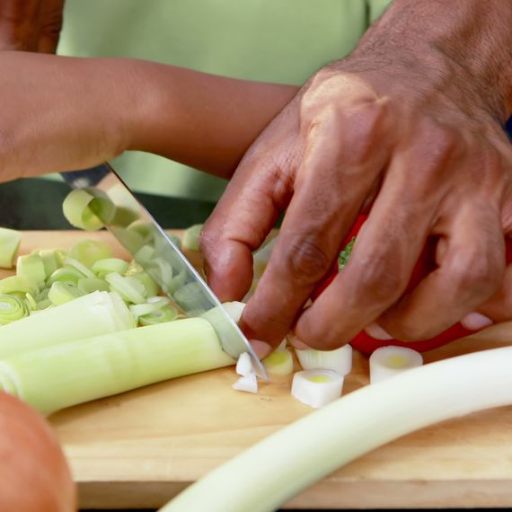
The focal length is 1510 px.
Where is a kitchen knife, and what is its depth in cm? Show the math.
Pixel: (162, 257)
Endpoints: (83, 170), (267, 379)
Size in the image = √((267 − 83)² + (379 − 170)²) = 278 px
True size ≈ 13.0 cm
Distance = focal length × true size ÷ size in the image = 1510 × 13.0 ÷ 278 = 70.6 cm
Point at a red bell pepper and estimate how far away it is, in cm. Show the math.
Pixel: (415, 279)
Endpoints: (335, 262), (465, 336)
Size in the image = √((465 − 335)² + (336 − 262)²) = 150 px
True size ≈ 6.6 cm
Distance = focal length × true size ÷ size in the image = 1510 × 6.6 ÷ 150 = 66.4 cm
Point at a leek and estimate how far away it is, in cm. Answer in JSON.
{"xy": [109, 365], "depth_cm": 63.6}
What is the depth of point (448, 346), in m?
0.687
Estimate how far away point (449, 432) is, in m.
0.623
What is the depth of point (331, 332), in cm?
63.2
